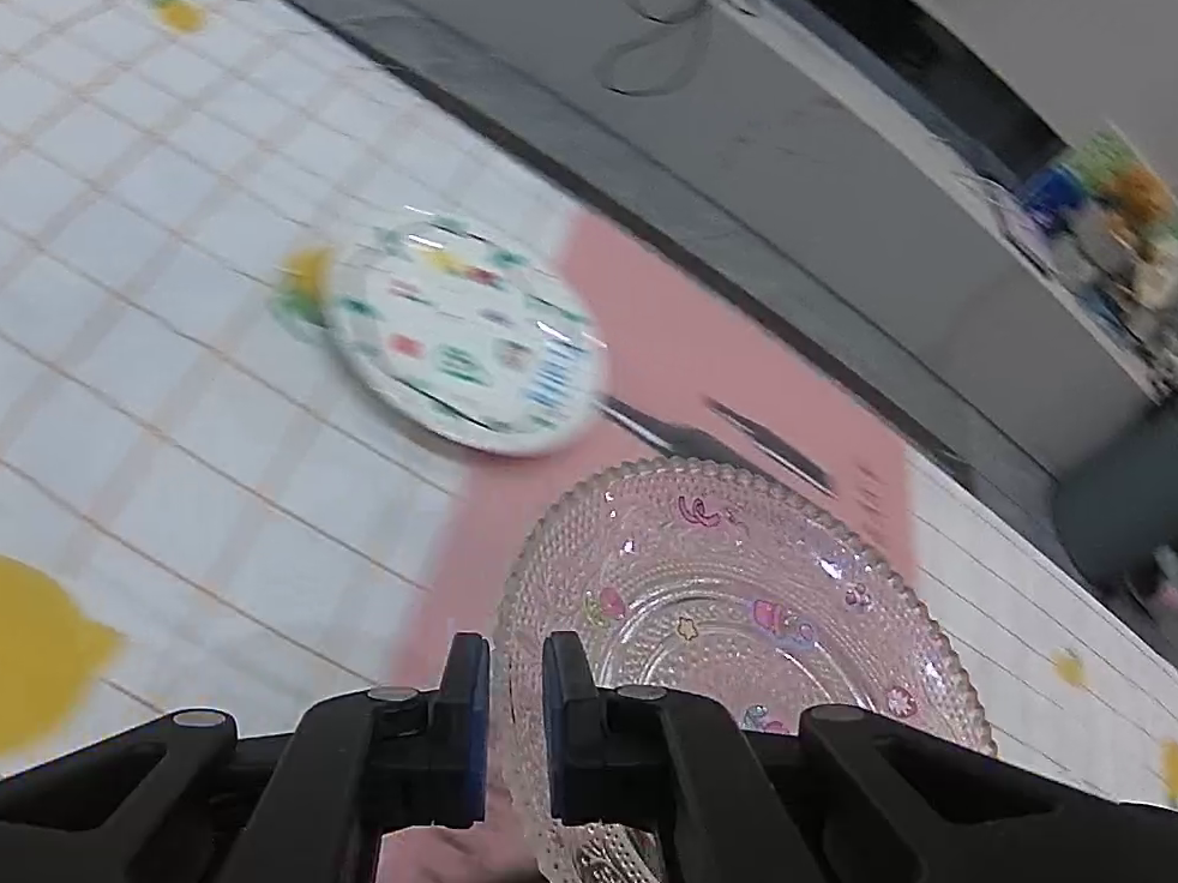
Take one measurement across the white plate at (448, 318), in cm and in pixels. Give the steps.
Actual size: about 14.1 cm
Edges: (343, 253), (593, 416)
Size in the image = sqrt((593 - 343)^2 + (416 - 253)^2) = 298 px
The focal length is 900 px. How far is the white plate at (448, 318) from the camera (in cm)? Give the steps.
Distance = focal length * actual size / size in the image = 900 * 14.1 / 298 = 42.6 cm
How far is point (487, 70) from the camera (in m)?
1.38
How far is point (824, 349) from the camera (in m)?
1.43
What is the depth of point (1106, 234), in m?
1.41
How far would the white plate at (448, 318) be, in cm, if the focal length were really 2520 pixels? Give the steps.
Distance = focal length * actual size / size in the image = 2520 * 14.1 / 298 = 119.2 cm
